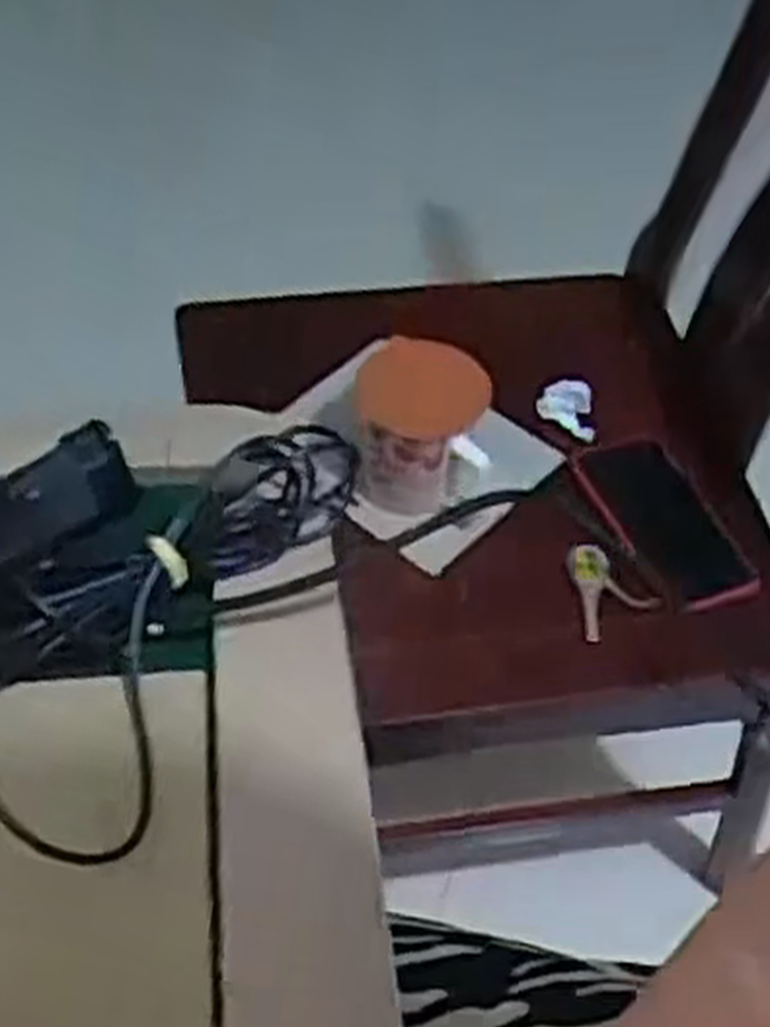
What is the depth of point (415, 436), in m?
0.94
